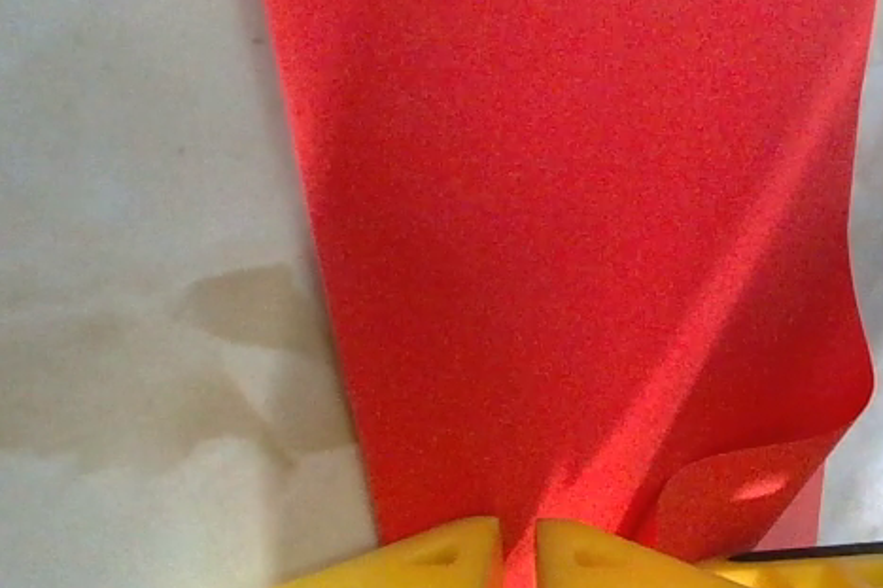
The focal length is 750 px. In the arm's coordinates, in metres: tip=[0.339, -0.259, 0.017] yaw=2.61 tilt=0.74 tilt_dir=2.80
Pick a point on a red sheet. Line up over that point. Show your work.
Red sheet: at (570, 44)
Spot straight below the gripper: (503, 544)
Offset right in the picture ≈ 0.008 m
Offset up in the picture ≈ 0.061 m
Picture right, in the arm's axes = (cos(yaw), sin(yaw)) = (cos(2.61), sin(2.61)) = (-0.862, 0.507)
Picture up, in the arm's axes = (-sin(yaw), cos(yaw)) = (-0.507, -0.862)
Move = offset right × picture right + offset up × picture up = 0.008 × (-0.862, 0.507) + 0.061 × (-0.507, -0.862) = (-0.038, -0.049) m
New position = tip + move = (0.339, -0.259) + (-0.038, -0.049) = (0.301, -0.308) m
Length of the move = √((-0.038)² + (-0.049)²) = 0.062 m
Lined up already (within 0.02 m)? 0.062 ≥ 0.02, so no
